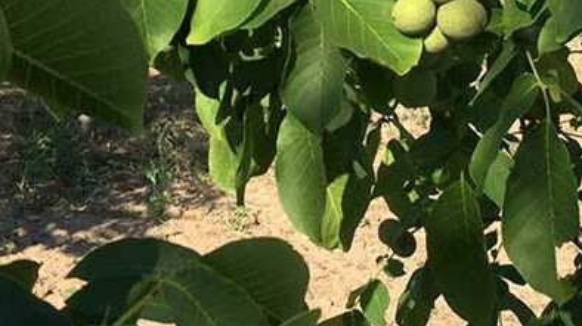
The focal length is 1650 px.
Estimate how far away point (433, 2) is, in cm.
141.6
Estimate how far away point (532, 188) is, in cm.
144.3
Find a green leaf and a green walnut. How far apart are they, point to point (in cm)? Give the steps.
Green leaf: pixel (541, 210), depth ≈ 143.5 cm
Green walnut: pixel (463, 18), depth ≈ 143.8 cm
Gap in the image plane ≈ 18.1 cm
Depth gap = 143.8 - 143.5 = 0.3 cm
Total distance = sqrt(gap in the image plane^2 + depth gap^2) = sqrt(18.1^2 + 0.3^2) = 18.1 cm
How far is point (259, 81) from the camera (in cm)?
152.0
